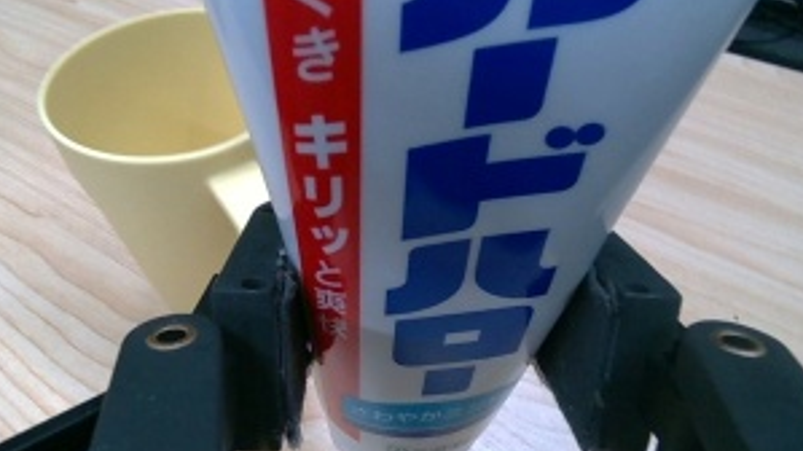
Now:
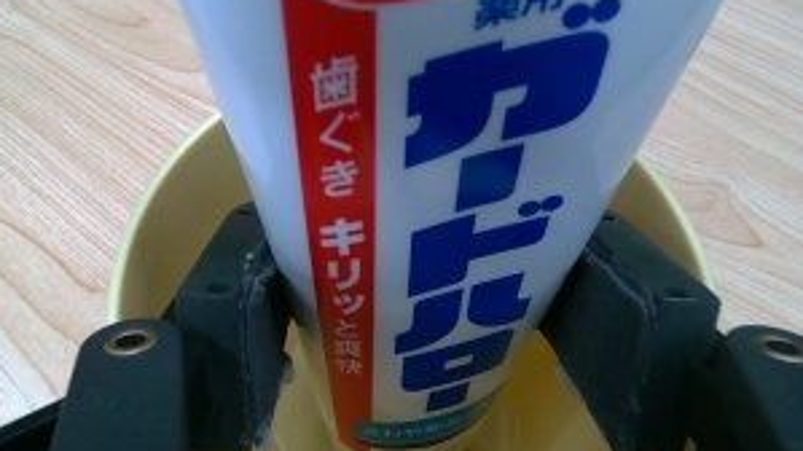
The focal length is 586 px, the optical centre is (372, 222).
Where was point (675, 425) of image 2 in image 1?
on the gripper
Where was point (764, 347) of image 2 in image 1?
on the gripper
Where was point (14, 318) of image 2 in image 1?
out of view
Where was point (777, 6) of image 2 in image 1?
hidden
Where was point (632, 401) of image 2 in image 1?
on the gripper
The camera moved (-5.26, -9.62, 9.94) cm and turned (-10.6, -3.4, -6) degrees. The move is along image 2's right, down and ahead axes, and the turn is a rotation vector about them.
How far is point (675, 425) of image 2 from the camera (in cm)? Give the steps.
In image 1: it moves with the camera, so can't triangulate
Estimated depth ≈ 7.2 cm
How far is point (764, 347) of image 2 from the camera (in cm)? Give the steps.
In image 1: it moves with the camera, so can't triangulate
Estimated depth ≈ 6.4 cm
